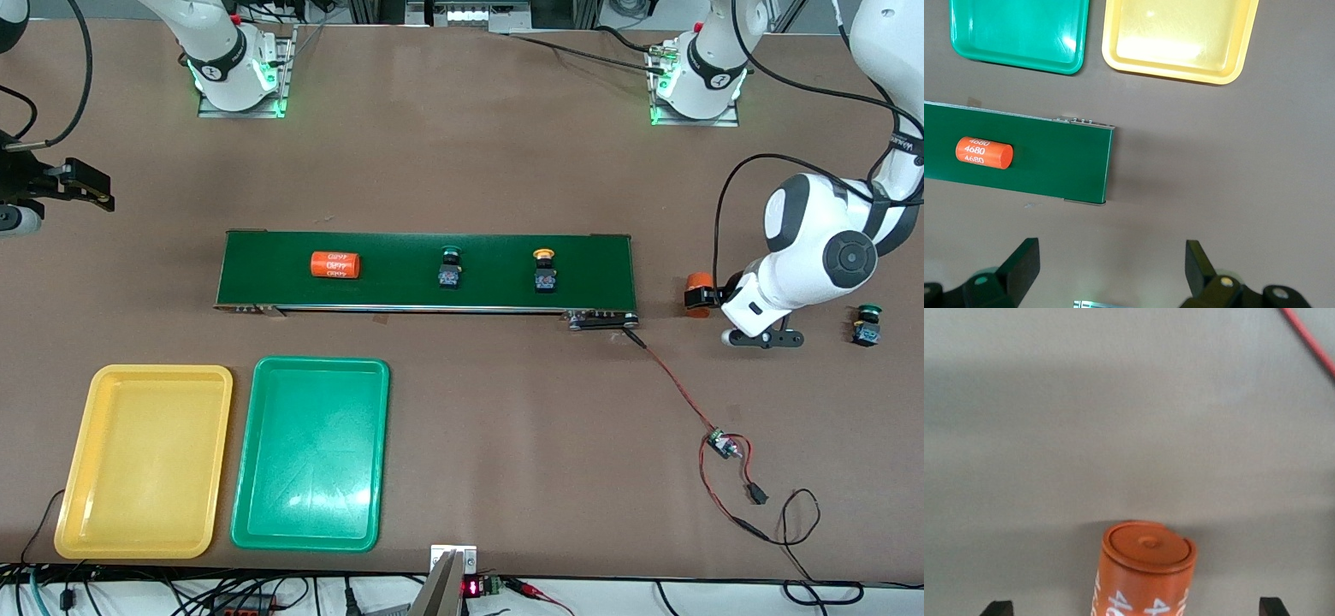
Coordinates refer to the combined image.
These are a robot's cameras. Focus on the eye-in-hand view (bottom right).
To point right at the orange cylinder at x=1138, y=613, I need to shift 0.00 metres to the left and 0.01 metres down.
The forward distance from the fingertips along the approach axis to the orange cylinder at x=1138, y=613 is 0.02 metres.
